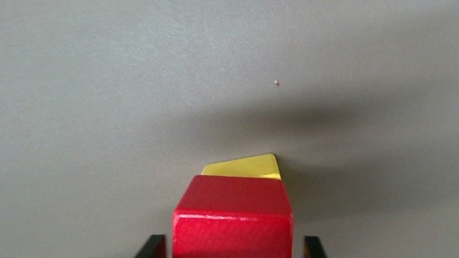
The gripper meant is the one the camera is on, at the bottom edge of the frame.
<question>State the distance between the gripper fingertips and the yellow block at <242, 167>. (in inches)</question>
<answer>2.3 inches</answer>
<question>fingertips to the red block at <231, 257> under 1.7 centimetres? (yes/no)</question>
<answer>no</answer>
